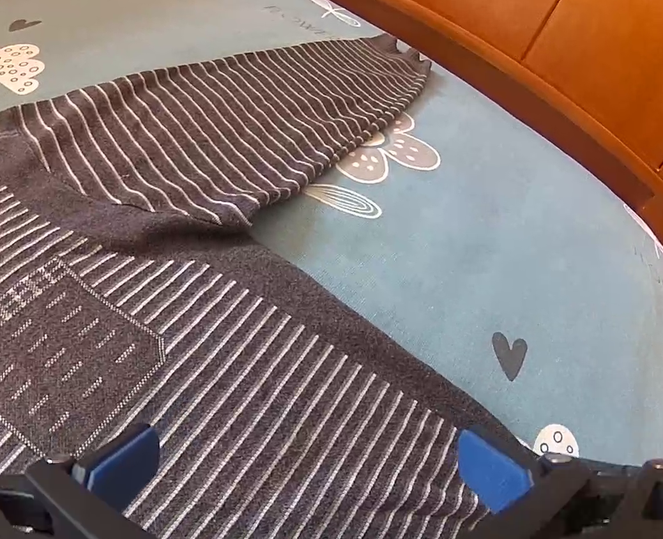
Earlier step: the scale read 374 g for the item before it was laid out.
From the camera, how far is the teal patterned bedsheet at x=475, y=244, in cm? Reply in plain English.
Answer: The depth of the teal patterned bedsheet at x=475, y=244 is 40.6 cm.
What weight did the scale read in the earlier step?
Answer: 374 g
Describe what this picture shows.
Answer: A dark garment with white stripes lies spread on a blue-green sheet printed with hearts and flowers, with a wooden surface at the upper right and two blue-padded gripper fingers at the bottom.
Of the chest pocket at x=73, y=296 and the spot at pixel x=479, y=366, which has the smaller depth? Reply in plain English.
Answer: Of the chest pocket at x=73, y=296 and the spot at pixel x=479, y=366, the lower depth value goes to the chest pocket at x=73, y=296.
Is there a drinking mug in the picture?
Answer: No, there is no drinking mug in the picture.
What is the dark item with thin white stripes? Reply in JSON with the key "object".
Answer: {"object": "long-sleeved garment"}
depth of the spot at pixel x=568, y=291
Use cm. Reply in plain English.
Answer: In camera coordinates, the spot at pixel x=568, y=291 has a depth of 41.7 cm.
